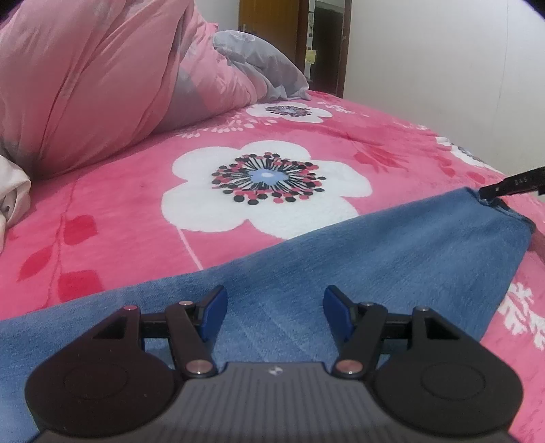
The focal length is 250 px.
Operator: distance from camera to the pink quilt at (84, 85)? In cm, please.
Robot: ~23.1 cm
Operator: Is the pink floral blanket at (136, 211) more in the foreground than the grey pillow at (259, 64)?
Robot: yes
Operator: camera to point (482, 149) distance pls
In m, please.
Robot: ~0.983 m
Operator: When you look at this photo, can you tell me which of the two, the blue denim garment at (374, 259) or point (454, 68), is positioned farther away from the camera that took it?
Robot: point (454, 68)
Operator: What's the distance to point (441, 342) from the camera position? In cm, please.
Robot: ~6.1 cm
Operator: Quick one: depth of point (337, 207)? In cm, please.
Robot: ~25.2 cm
